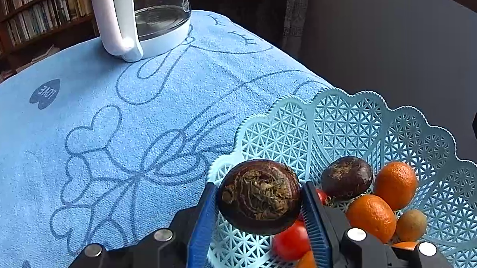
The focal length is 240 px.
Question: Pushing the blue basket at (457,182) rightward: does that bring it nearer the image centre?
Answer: No.

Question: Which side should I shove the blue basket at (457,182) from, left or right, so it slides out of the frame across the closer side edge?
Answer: Left.

